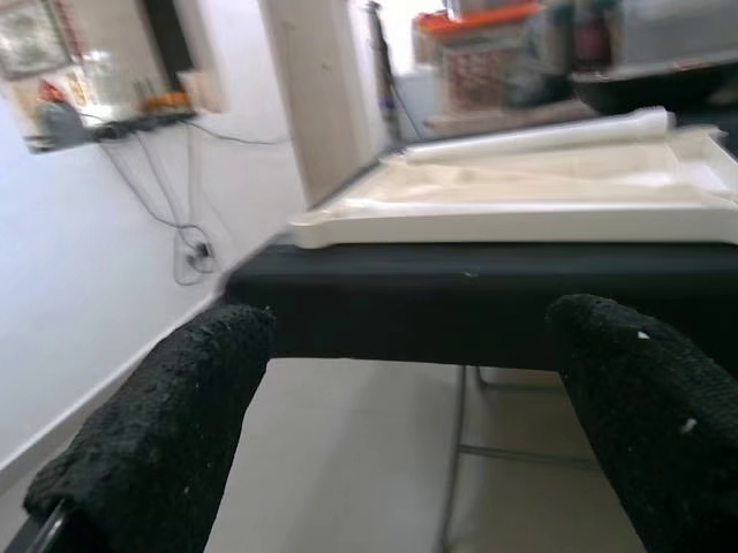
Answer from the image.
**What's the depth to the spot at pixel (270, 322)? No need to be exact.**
Maybe 105mm.

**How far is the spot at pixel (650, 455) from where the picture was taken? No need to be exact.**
69mm from the camera.

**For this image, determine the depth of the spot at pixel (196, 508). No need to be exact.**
Roughly 67mm from the viewpoint.

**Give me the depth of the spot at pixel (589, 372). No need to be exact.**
Roughly 85mm from the viewpoint.

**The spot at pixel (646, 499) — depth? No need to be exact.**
Depth: 70mm.

